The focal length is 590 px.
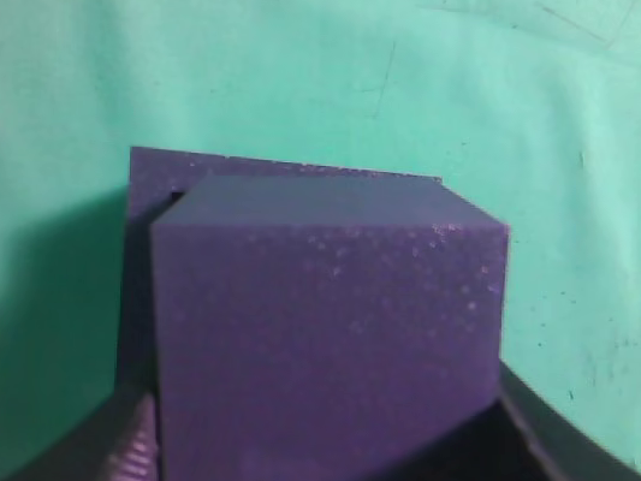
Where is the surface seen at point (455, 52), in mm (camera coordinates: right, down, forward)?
(53, -74, 229)

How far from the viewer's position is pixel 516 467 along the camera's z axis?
8.9 cm

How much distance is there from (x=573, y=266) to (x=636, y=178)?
42 mm

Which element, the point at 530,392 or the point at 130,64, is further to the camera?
the point at 130,64

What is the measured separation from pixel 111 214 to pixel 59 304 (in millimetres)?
42

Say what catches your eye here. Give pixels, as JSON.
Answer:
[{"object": "small cube", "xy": [326, 363]}]

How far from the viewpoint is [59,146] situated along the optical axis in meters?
0.238

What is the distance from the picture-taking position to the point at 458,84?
0.230m

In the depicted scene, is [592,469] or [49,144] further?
[49,144]

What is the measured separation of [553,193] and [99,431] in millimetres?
199

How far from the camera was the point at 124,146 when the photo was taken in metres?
0.237

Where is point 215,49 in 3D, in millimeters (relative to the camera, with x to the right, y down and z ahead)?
(-41, -75, 232)

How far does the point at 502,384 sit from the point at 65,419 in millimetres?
205

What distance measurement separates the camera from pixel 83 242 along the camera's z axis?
0.792ft

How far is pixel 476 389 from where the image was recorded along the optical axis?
0.097m

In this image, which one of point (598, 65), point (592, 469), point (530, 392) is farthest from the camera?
point (598, 65)

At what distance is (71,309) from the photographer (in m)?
0.244

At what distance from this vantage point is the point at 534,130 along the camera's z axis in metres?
0.232
